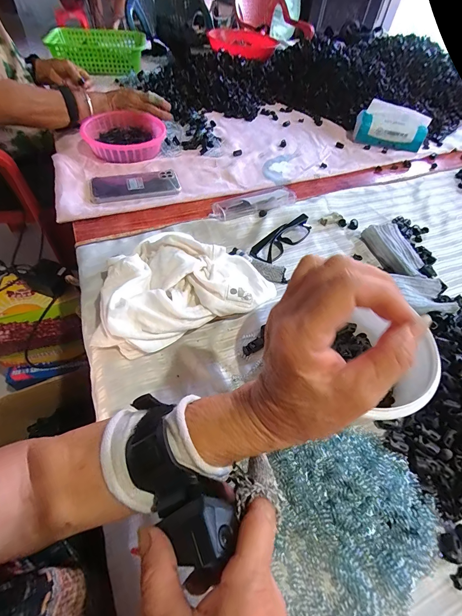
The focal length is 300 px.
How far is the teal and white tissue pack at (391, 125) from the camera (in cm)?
75.4
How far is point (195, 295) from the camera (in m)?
0.375
